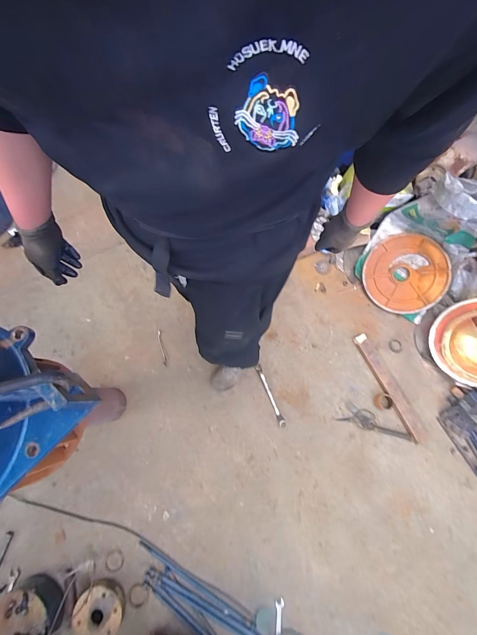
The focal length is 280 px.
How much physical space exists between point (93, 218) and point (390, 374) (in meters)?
1.793

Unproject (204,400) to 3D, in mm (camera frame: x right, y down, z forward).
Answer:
(-165, 401, 1329)

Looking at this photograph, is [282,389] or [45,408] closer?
[45,408]

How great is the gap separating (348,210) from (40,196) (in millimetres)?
597

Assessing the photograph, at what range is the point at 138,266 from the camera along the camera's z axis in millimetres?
1483

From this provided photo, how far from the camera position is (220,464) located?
4.140 feet

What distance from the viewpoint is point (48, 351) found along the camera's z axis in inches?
53.22

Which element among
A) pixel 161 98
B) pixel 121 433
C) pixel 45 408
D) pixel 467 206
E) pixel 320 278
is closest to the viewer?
pixel 161 98

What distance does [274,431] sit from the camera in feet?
4.259

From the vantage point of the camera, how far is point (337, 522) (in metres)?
1.209

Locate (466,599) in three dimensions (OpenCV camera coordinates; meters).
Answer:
(0.951, 1.181, 1.155)

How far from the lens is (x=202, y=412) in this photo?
1315mm

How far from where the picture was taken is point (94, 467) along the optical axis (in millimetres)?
1225

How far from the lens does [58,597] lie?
1.066 metres

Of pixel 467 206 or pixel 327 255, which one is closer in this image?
pixel 467 206

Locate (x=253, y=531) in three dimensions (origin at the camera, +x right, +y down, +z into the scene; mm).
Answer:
(64, 921, 1189)

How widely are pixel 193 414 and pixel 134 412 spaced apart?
28.2 cm

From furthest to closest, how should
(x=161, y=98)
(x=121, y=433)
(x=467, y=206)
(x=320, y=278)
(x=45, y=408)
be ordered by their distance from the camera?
(x=320, y=278) → (x=121, y=433) → (x=467, y=206) → (x=45, y=408) → (x=161, y=98)

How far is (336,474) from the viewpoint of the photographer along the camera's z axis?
1.265 meters

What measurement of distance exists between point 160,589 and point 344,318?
4.706 ft

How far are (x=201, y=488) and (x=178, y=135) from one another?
137.3 centimetres

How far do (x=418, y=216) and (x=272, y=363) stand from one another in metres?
0.972

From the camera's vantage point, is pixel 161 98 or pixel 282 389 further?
pixel 282 389
